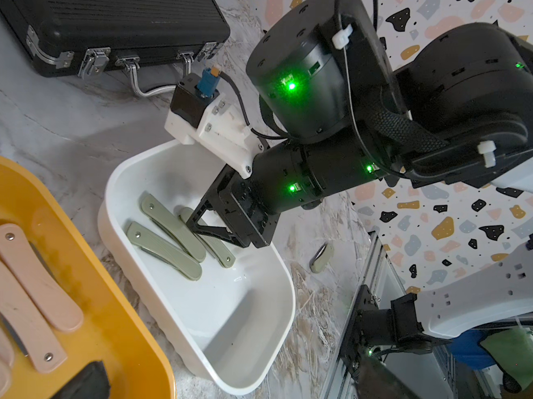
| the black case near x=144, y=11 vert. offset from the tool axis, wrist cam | up 5.7 inches |
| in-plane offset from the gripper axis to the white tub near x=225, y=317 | left 0.4 inches, down 6.8 inches |
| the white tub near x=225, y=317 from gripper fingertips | 10.1 inches |
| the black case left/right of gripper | left |
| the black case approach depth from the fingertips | 12.7 inches |
